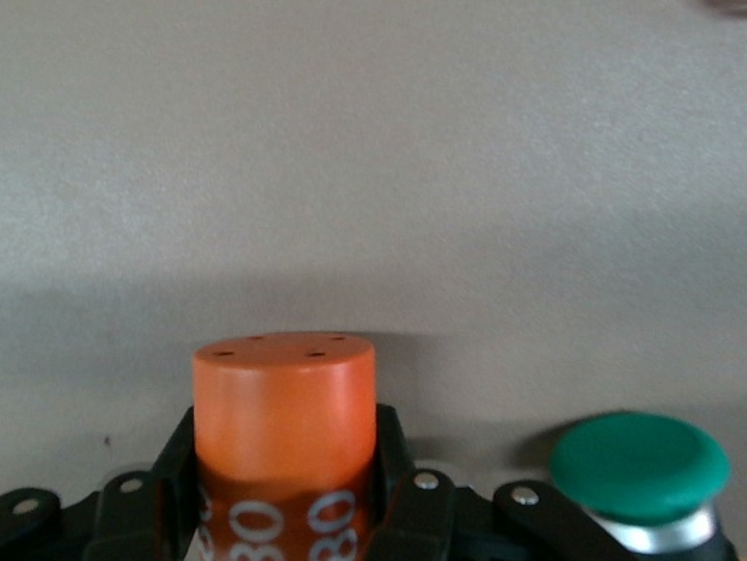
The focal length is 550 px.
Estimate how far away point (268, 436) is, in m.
0.111
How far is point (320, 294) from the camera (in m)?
0.157
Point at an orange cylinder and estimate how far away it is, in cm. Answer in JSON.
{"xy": [284, 400], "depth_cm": 11.1}
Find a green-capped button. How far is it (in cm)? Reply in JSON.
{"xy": [639, 468], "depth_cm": 12.9}
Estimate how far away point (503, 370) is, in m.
0.152
